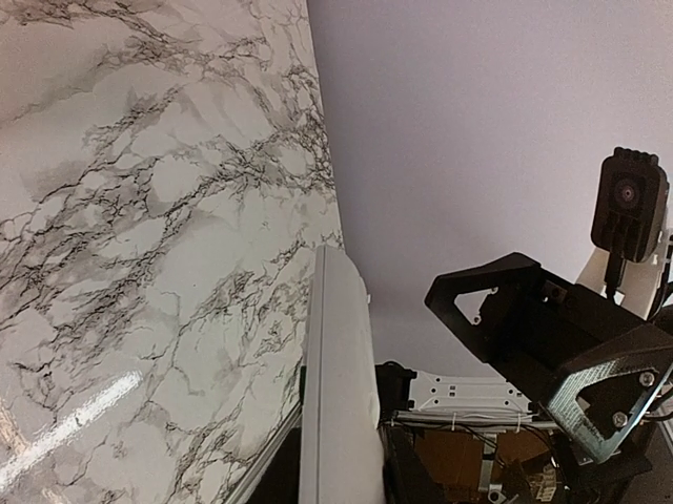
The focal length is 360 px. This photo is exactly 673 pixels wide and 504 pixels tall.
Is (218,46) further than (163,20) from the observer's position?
Yes

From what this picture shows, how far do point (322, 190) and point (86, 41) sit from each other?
17.65 inches

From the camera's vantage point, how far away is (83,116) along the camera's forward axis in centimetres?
20.5

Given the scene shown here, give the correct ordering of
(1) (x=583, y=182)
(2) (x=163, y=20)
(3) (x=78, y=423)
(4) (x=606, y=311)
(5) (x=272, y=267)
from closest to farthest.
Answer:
1. (4) (x=606, y=311)
2. (3) (x=78, y=423)
3. (2) (x=163, y=20)
4. (5) (x=272, y=267)
5. (1) (x=583, y=182)

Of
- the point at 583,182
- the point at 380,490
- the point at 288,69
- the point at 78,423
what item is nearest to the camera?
the point at 380,490

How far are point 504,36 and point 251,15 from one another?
44.1 centimetres

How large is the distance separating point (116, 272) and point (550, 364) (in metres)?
0.30

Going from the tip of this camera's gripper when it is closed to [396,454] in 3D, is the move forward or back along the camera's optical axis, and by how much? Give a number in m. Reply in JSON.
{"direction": "back", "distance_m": 0.018}

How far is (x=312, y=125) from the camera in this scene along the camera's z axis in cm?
57.9

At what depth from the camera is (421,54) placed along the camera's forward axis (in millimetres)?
578

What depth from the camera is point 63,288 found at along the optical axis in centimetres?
19.5

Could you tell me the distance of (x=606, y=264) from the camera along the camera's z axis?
0.16 m

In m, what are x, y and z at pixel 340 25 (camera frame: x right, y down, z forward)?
(-0.006, -0.469, 0.608)

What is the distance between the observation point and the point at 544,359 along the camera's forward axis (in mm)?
170

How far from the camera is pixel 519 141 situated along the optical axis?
566 millimetres

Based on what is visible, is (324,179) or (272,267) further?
(324,179)

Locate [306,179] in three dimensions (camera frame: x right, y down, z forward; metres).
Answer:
(-0.059, -0.128, 0.556)

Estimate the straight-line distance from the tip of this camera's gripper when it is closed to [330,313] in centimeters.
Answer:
4.0

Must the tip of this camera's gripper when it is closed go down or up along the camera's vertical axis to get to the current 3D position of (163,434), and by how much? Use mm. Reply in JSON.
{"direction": "down", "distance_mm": 104}

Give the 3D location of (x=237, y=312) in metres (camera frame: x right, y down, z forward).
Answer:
(-0.119, 0.060, 0.384)

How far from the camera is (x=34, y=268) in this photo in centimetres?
17.4

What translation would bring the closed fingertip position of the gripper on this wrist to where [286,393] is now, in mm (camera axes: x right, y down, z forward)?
(-80, 135, 376)

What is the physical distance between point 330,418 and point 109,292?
23.9cm

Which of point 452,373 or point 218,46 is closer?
point 218,46

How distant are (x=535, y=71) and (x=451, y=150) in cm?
22.5

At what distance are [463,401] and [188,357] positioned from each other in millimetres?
390

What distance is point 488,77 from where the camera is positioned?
550mm
